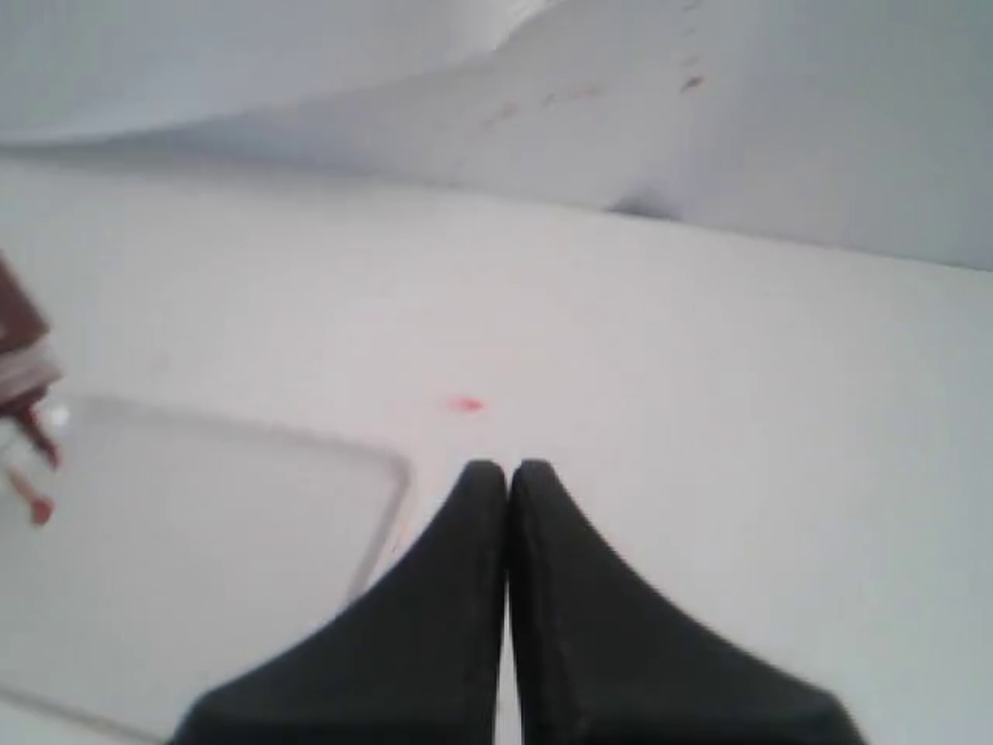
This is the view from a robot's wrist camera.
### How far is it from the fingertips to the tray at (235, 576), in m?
0.342

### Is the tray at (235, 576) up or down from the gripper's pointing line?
down

